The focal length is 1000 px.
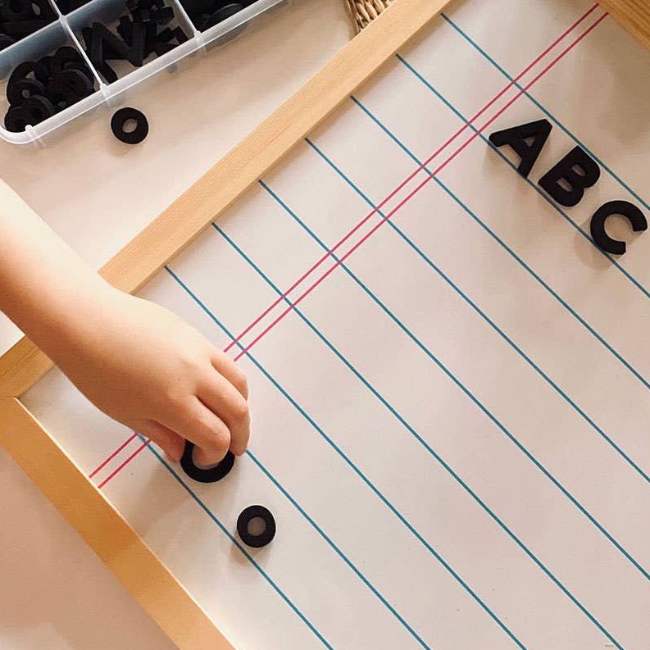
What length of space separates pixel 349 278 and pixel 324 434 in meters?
0.10

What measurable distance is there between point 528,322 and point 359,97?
0.58ft

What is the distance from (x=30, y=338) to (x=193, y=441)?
12 centimetres

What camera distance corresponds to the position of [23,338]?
0.61 m

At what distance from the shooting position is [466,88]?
63cm

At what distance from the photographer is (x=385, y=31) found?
0.63m

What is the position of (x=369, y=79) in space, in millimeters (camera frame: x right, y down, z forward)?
(28, -156, 631)

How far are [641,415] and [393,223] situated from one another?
186 mm

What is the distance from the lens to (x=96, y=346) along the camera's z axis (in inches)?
23.1

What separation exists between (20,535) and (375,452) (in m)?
0.22

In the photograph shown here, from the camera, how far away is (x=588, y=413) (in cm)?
59

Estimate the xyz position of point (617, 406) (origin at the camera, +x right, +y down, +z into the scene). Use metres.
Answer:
(0.17, 0.05, 0.60)

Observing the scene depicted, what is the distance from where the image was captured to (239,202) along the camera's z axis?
0.62m

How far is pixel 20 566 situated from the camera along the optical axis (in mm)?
603

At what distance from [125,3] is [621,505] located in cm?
45

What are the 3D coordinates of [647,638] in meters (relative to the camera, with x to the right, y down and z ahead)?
(0.18, 0.17, 0.57)

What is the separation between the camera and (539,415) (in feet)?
1.95

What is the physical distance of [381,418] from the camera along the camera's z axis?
1.96 ft
